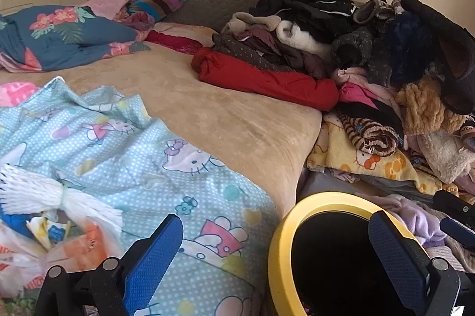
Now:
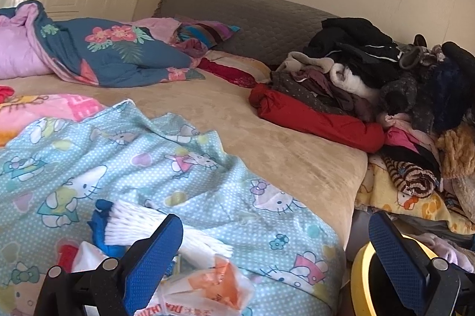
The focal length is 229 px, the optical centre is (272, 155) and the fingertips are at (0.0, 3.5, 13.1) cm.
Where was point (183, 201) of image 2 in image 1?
[91, 168]
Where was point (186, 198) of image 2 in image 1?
[94, 165]
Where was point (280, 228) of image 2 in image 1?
[188, 189]
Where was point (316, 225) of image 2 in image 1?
[235, 186]
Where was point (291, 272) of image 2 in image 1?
[195, 242]
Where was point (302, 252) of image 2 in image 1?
[214, 217]
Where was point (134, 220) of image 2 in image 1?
[18, 184]
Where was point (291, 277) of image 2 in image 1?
[194, 247]
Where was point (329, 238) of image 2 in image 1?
[252, 200]
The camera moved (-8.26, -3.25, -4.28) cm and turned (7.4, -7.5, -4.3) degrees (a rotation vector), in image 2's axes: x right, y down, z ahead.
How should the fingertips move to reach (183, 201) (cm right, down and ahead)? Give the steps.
Same point in image 1: (91, 168)
Lens distortion: too large to triangulate
Depth ≈ 30.1 cm
Right of the camera ≈ -12.6 cm
Down from the camera ≈ 6.5 cm
Offset = (right, down, depth) - fingertips = (-12.6, 6.5, 30.1) - (0.0, 3.5, 13.1) = (-12.6, 3.0, 17.0) cm
If I closed now, would that point be between the fingertips? no
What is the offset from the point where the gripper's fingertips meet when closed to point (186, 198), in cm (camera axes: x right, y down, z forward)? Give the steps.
Same point in image 1: (94, 165)
Lens distortion: too large to triangulate
Depth ≈ 30.6 cm
Right of the camera ≈ -12.3 cm
Down from the camera ≈ 6.2 cm
Offset = (right, down, depth) - fingertips = (-12.3, 6.2, 30.6) - (0.0, 3.5, 13.1) = (-12.3, 2.7, 17.5) cm
If I closed now, would that point be between the fingertips? no
